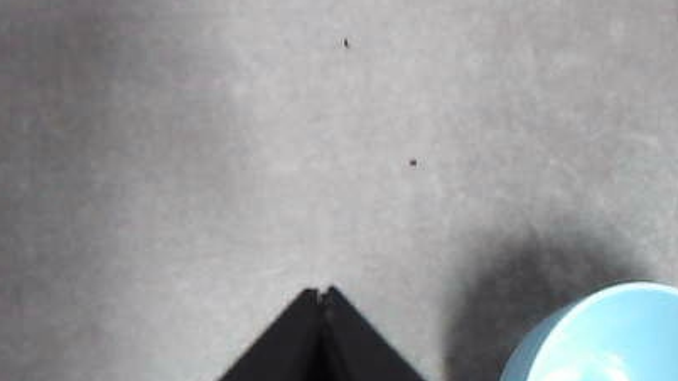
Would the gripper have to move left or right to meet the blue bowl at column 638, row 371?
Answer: Looks like right.
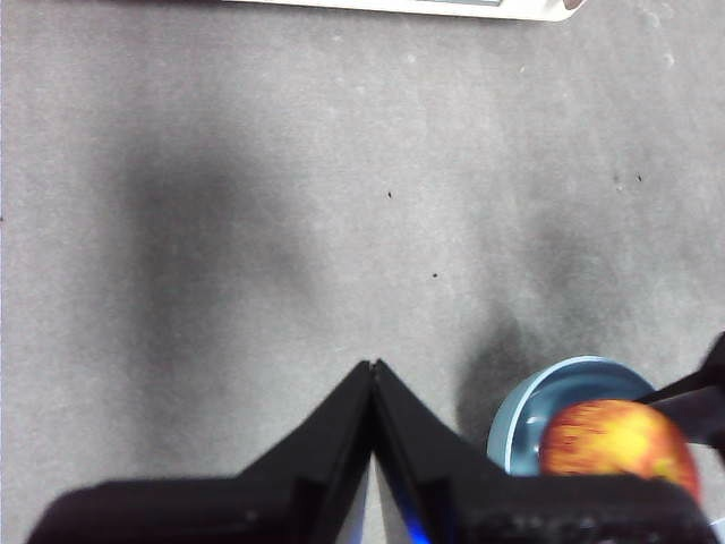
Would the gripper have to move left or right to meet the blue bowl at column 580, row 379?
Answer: Looks like right.
